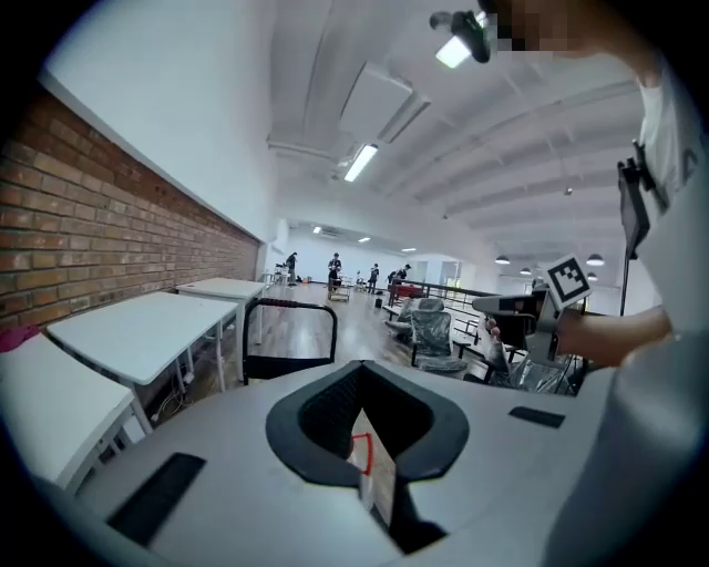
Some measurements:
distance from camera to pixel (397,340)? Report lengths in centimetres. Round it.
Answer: 263
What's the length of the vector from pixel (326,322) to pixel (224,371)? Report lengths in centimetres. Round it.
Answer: 200
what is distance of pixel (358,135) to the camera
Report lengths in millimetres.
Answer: 1685
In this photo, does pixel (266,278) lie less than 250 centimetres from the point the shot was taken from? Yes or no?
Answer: no
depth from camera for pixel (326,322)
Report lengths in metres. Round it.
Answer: 3.06
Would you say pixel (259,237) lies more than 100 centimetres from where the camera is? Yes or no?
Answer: yes
